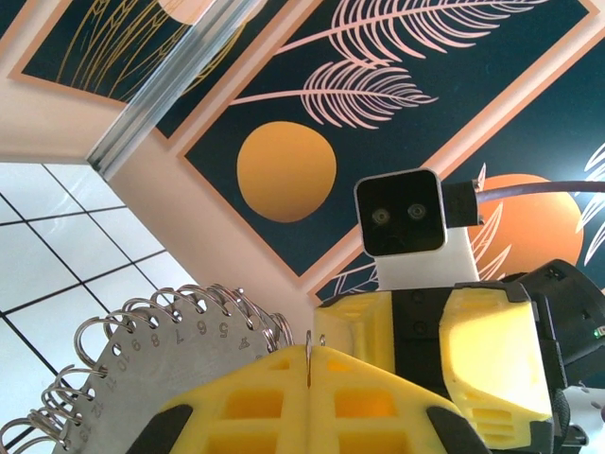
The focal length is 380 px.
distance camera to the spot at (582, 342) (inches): 8.5
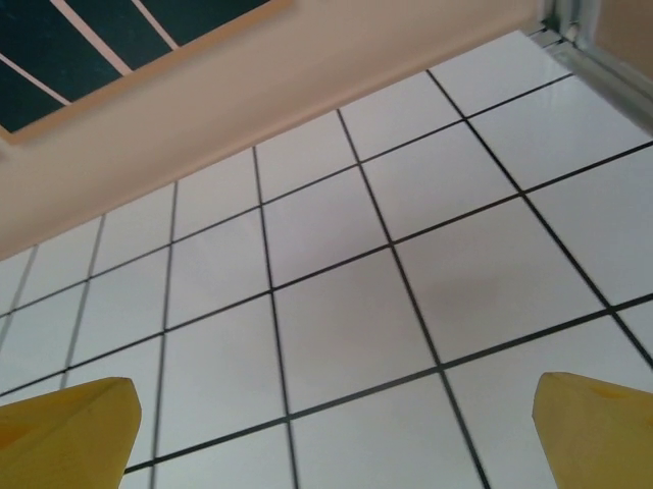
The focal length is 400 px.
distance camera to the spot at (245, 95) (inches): 17.0
